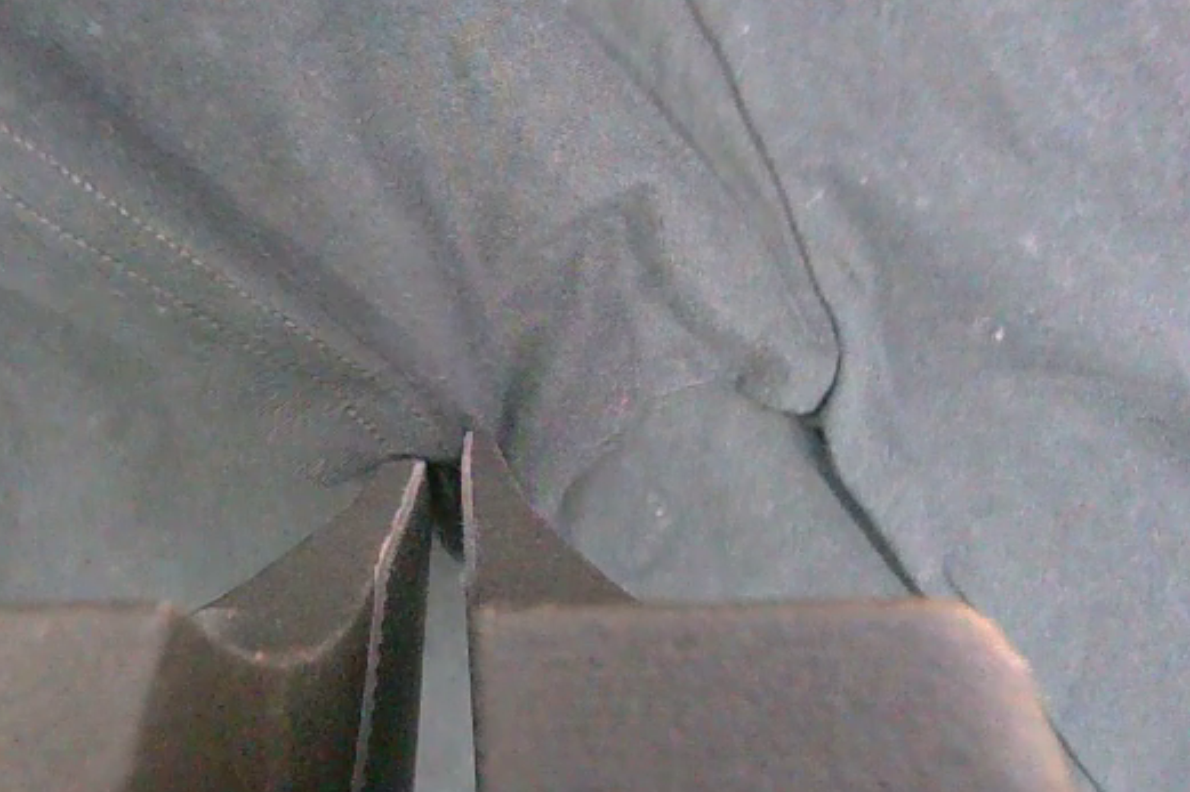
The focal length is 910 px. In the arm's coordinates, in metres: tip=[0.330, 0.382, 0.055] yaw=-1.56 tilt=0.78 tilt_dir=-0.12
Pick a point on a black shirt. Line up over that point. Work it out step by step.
Black shirt: at (428, 119)
Spot straight below the gripper: (448, 449)
Offset right in the picture ≈ 0.000 m
Offset up in the picture ≈ 0.056 m
Picture right, in the arm's axes = (cos(yaw), sin(yaw)) = (cos(-1.56), sin(-1.56)) = (0.011, -1.000)
Picture up, in the arm's axes = (-sin(yaw), cos(yaw)) = (1.000, 0.011)
Move = offset right · picture right + offset up · picture up = 0.000 · (0.011, -1.000) + 0.056 · (1.000, 0.011) = (0.056, 0.001) m
Target = tip + move = (0.330, 0.382) + (0.056, 0.001) = (0.386, 0.383) m
Distance to move = √(0.056² + 0.001²) = 0.056 m
Lined up before moving (within 0.02 m)? 0.056 ≥ 0.02, so no
